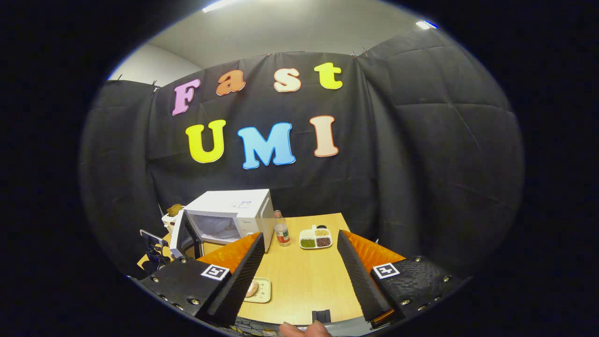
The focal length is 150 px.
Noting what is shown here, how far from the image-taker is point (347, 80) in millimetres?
844

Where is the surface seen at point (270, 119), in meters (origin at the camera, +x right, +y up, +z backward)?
(-0.186, 0.377, -0.876)

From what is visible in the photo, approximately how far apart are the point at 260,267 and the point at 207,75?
1.427 m

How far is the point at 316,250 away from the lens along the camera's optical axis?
572 millimetres

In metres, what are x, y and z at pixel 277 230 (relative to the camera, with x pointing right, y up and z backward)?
(-0.099, -0.283, -0.597)

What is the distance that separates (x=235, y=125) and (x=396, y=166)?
102.7 cm

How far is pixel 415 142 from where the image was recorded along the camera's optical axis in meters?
0.586

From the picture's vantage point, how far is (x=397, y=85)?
0.576m

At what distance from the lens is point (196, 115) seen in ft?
2.639

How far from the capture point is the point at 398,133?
69.8 cm

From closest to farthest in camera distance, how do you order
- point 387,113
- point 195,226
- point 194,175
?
point 195,226
point 387,113
point 194,175

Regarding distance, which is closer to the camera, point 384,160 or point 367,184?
point 384,160

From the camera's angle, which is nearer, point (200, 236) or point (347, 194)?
point (200, 236)

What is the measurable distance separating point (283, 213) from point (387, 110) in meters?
1.018

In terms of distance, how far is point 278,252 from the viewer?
56.8 cm

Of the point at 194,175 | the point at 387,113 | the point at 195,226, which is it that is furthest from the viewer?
the point at 194,175

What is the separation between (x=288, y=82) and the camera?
841 millimetres

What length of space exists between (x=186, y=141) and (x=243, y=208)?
0.754 m

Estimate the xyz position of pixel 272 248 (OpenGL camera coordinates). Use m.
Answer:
(-0.127, -0.399, -0.598)

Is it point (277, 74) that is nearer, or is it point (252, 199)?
point (252, 199)

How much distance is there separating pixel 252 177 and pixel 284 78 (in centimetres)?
79.2

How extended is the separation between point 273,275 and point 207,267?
0.532 metres

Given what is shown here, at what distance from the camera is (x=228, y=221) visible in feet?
1.880
